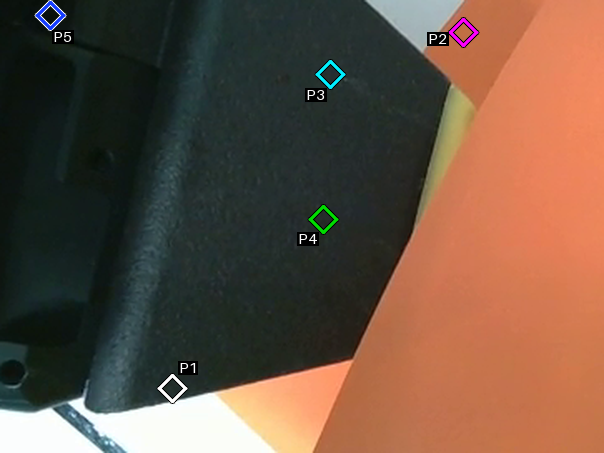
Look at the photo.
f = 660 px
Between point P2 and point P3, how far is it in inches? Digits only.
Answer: 3.6
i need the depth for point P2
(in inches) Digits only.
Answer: 6.2
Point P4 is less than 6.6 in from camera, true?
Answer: yep
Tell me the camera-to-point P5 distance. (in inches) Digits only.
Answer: 3.0
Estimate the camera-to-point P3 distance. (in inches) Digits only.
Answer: 3.1
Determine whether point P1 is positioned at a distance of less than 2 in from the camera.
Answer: nope
